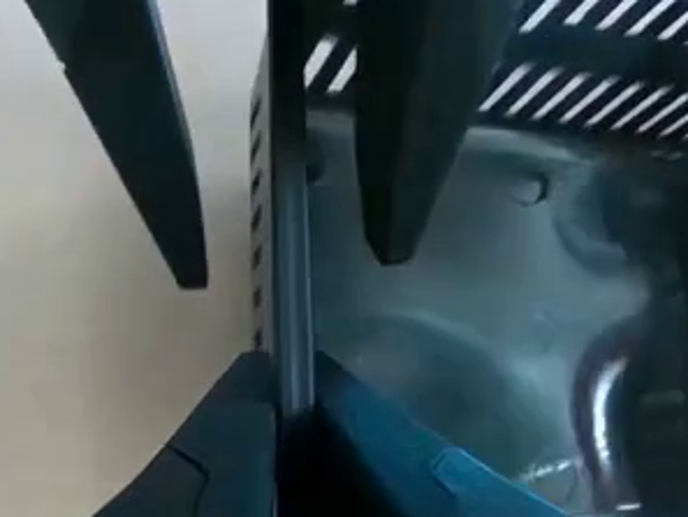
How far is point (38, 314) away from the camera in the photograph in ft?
0.47

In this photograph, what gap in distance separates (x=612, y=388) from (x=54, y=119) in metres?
0.14

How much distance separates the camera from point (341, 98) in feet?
0.53

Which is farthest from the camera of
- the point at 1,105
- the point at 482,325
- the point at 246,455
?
the point at 482,325

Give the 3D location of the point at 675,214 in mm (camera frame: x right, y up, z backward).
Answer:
(81, 11, -199)

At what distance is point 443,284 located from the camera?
0.566 ft

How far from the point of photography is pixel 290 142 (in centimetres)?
9.5

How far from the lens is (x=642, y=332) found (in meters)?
0.19

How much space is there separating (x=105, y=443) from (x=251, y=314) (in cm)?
4.0

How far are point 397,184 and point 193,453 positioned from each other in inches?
1.45

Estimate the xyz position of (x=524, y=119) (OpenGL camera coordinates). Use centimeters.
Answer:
(4.1, 3.2, -18.3)

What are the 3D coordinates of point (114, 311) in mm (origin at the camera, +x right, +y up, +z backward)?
(-47, -11, -150)

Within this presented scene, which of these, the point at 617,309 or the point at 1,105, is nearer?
the point at 1,105

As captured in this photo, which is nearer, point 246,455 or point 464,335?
point 246,455

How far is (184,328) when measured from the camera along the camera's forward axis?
15.3 cm

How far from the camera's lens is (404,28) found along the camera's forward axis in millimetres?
78

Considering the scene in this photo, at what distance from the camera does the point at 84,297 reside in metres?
0.15

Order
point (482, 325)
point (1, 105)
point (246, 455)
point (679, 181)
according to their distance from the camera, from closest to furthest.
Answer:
point (246, 455)
point (1, 105)
point (482, 325)
point (679, 181)

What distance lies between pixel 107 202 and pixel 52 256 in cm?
1.6

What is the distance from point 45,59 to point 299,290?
103 mm

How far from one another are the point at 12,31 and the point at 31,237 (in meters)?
0.05

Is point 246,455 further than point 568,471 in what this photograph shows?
No

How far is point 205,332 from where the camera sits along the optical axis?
0.15 meters
